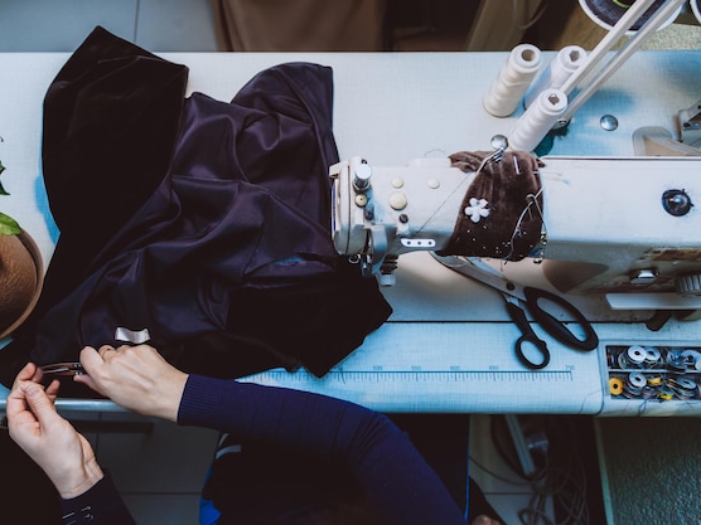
| point-to-point distance the white thread spool at (513, 81)–the brown fabric piece at (501, 204) (inches) | 8.1 |
| line length the folded velvet fabric at (192, 220) to the scissors at (531, 306) (inches) | 17.0 |
| distance from camera to the folded velvet fabric at (192, 220) (inches) | 39.8 |
| range to the scissors at (531, 306) (inches) | 40.4 |
| the white thread spool at (513, 81) distance from viewpoint (inches) | 40.2 |
| direct distance point (149, 208)–point (289, 95) (inches) | 9.4 |
| depth reading for the brown fabric piece at (501, 204) (inches) | 35.5 |
